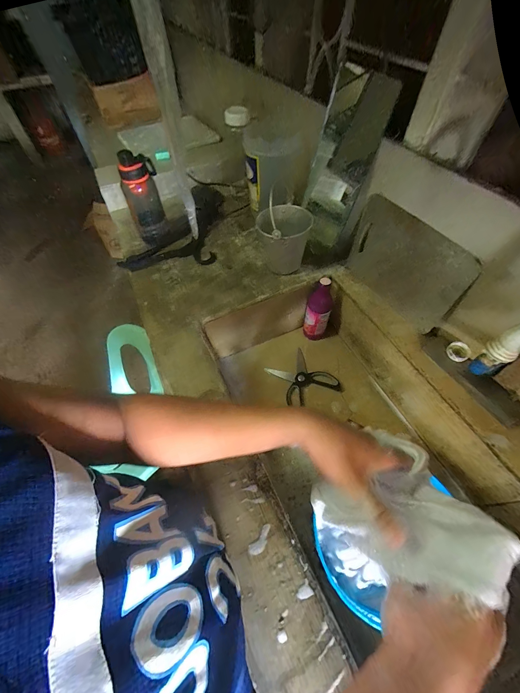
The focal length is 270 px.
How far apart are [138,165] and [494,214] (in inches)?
29.27

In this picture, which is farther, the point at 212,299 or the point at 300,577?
the point at 212,299

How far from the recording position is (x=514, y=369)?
49.7cm

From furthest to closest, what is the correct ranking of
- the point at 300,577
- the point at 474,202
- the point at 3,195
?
1. the point at 3,195
2. the point at 474,202
3. the point at 300,577

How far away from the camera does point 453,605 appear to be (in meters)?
0.23

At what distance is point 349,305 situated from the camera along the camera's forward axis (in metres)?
0.75

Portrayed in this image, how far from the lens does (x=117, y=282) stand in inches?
29.85

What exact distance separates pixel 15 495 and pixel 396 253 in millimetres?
718

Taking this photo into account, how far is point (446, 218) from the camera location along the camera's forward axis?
19.81 inches

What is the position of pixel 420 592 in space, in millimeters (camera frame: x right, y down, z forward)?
(148, 227, 252)

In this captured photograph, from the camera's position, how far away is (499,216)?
0.43 meters

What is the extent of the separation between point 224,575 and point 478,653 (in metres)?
0.24

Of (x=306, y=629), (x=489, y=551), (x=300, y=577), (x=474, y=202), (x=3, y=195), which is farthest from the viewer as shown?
(x=3, y=195)

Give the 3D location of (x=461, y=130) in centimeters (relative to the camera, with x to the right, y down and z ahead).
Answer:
(39.6, -42.4, 53.6)

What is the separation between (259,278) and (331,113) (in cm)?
42.9

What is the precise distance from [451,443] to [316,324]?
0.41 m

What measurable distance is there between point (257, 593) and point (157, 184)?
1.11m

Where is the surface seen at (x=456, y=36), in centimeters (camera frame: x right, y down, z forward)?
(29.2, -46.1, 40.6)

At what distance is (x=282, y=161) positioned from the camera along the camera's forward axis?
766 millimetres

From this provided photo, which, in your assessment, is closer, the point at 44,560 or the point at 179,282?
the point at 44,560

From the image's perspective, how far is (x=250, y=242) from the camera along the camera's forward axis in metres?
0.83

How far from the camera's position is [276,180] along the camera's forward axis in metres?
0.81

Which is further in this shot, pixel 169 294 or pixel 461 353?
pixel 169 294
